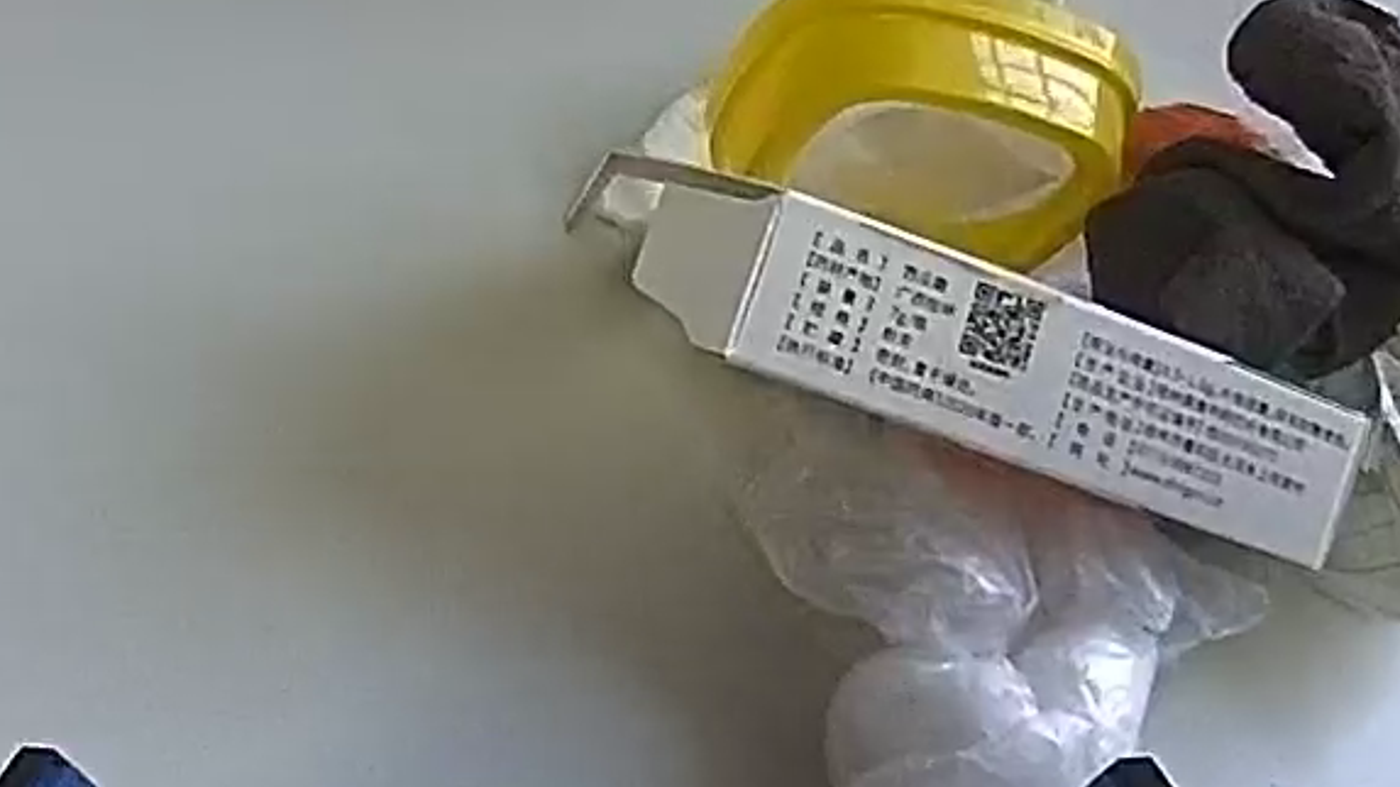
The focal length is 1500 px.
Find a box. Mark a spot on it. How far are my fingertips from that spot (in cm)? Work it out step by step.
Where the fingertips would meet: pixel (584, 768), depth ≈ 13.1 cm
Box: pixel (863, 316), depth ≈ 20.4 cm
Ahead = object depth - fingertip depth = 20.4 - 13.1 = 7.3 cm
Right of the fingertips ≈ 3.8 cm
Down from the fingertips ≈ -4.3 cm
Distance = √(ahead² + right² + down²) = √(7.3² + 3.8² + (-4.3)²) = 9.3 cm
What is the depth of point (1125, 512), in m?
0.215
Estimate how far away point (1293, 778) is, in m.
0.227
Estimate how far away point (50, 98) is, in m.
0.313
